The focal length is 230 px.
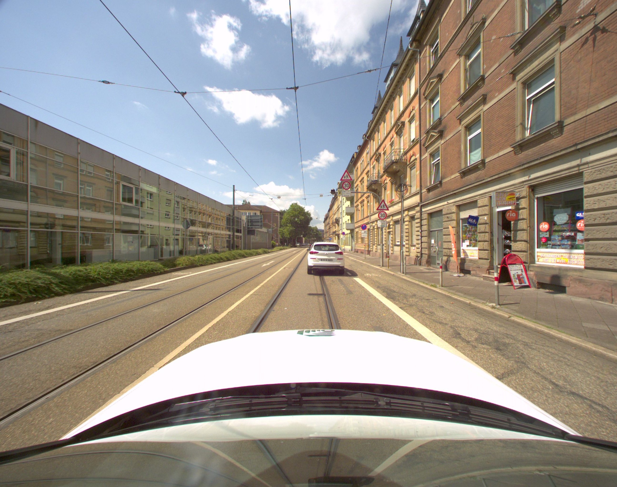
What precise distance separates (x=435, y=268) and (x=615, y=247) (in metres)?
8.35

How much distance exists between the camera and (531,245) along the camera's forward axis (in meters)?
7.63

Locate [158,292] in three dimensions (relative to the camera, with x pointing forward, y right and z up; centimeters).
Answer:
(723, -485, -156)

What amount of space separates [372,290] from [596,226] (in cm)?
585

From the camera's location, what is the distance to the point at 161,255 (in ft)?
65.5

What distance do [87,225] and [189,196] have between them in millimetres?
10375

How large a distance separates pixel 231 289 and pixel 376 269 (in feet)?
30.8

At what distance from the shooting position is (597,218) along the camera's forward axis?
573 cm

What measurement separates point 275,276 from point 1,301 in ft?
25.4

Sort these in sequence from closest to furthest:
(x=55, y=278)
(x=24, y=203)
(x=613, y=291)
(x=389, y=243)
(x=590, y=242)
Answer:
(x=613, y=291) → (x=590, y=242) → (x=55, y=278) → (x=24, y=203) → (x=389, y=243)

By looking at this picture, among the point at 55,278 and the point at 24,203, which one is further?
the point at 24,203

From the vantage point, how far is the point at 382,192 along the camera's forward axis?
2347 centimetres

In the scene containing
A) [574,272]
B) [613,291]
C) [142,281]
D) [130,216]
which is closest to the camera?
[613,291]

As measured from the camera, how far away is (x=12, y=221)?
1058cm

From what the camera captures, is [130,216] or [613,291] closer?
[613,291]

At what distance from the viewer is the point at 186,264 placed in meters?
14.3

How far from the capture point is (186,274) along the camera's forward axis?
11.7 m

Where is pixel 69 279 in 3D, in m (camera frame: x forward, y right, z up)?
(7.42, -7.81, -1.19)

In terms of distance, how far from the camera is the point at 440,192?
42.4ft

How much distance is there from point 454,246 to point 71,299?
1417 cm

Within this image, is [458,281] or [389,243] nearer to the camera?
[458,281]

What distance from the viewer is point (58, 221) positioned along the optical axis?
40.8 feet

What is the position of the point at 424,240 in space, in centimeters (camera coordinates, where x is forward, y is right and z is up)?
(1464, 708, 10)
